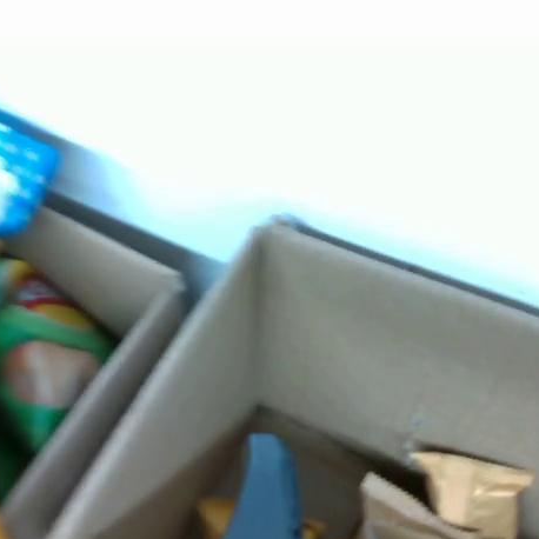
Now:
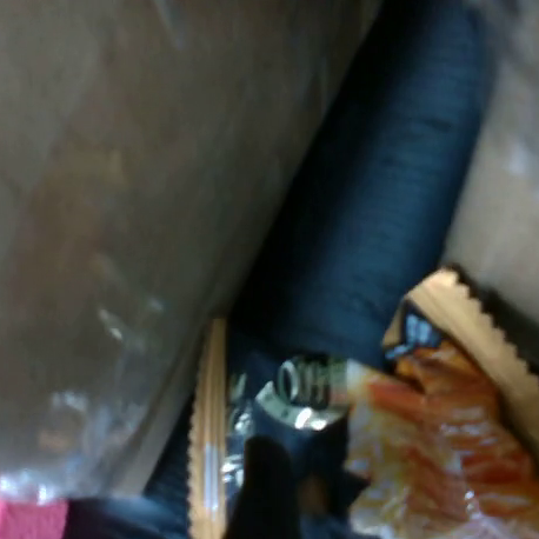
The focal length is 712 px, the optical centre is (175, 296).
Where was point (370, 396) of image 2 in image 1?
out of view
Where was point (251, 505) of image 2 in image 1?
on the gripper
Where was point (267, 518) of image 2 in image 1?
on the gripper
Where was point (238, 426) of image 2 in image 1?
out of view
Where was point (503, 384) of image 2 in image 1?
out of view
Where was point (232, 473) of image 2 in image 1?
out of view
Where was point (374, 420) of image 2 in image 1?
out of view
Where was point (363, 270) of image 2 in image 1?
out of view
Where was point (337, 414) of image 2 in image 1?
out of view
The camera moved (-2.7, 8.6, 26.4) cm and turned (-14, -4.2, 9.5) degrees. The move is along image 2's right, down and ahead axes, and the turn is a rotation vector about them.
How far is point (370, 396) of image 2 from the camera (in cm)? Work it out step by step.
Same point in image 1: out of view, so can't triangulate
Depth ≈ 14.8 cm
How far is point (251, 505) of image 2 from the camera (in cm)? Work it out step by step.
Same point in image 1: it moves with the camera, so can't triangulate
Depth ≈ 9.1 cm
